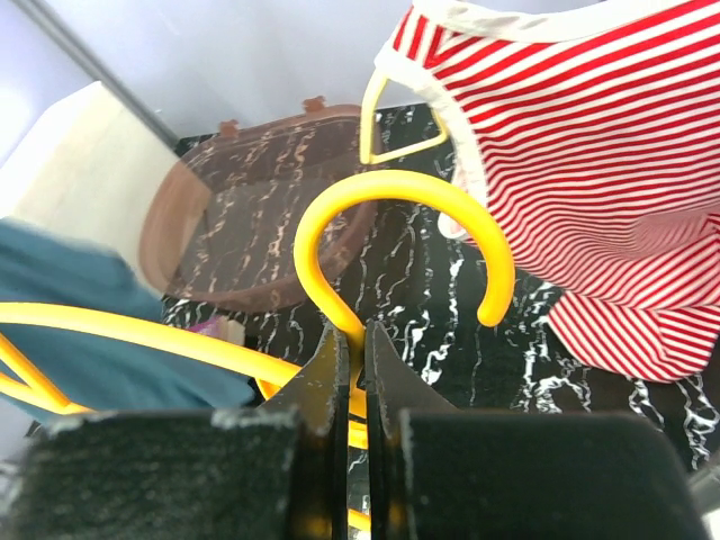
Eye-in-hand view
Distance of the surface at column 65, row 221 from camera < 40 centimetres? no
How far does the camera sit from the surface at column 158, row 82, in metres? 0.906 metres
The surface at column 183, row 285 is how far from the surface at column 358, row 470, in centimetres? 47.8 centimetres
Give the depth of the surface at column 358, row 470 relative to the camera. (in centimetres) 53.4 centimetres
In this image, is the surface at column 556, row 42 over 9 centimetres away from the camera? yes
